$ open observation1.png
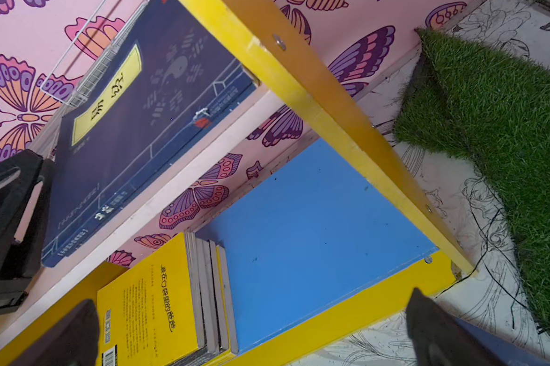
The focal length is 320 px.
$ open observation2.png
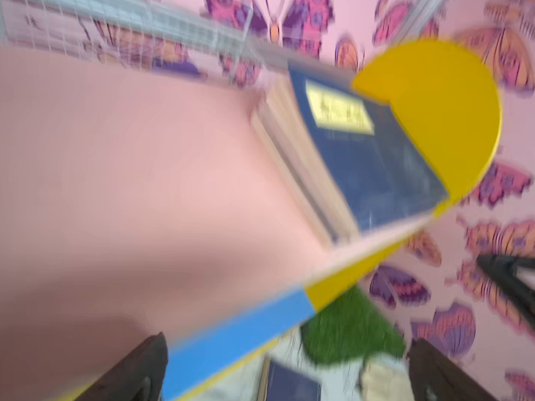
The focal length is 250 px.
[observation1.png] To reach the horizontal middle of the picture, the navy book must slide right.
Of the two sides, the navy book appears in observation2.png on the right.
